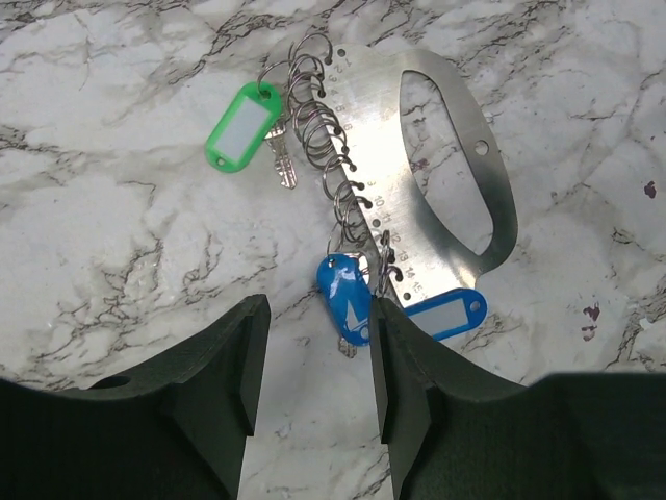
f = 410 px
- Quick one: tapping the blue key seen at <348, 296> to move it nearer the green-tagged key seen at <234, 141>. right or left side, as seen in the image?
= right
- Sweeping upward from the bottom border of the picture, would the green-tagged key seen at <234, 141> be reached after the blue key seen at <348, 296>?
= yes
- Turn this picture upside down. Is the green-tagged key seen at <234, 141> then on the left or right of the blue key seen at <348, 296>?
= right
